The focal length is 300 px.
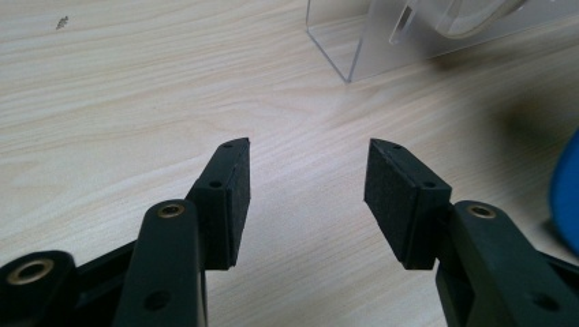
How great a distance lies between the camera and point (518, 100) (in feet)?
0.694

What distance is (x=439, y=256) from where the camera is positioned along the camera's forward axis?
0.079 meters

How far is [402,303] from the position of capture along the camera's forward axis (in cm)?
13.4

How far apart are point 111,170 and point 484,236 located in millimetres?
168

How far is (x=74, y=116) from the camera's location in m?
0.175

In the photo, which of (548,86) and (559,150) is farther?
(548,86)

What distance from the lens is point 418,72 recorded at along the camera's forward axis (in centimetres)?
21.8

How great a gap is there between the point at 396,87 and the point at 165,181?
16.4 centimetres

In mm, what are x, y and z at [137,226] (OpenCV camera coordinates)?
(-74, 31, 144)

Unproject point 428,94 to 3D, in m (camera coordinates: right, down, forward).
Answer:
(0.098, -0.048, 0.207)

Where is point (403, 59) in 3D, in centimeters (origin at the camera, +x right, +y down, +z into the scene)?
(8.3, -7.5, 21.2)

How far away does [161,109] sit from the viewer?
0.600 feet

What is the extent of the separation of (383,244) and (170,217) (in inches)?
4.41

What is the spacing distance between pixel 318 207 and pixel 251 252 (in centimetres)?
4.1

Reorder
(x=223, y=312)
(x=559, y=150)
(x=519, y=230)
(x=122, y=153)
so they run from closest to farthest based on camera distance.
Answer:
(x=519, y=230) → (x=223, y=312) → (x=122, y=153) → (x=559, y=150)

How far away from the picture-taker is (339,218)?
154mm

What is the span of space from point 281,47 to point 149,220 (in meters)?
0.185

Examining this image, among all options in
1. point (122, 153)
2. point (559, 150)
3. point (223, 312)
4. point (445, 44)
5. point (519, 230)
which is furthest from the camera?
point (445, 44)

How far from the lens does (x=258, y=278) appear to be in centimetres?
13.5

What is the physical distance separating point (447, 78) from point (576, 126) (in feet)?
0.297

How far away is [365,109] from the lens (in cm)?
19.5

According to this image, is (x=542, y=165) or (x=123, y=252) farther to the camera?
(x=542, y=165)
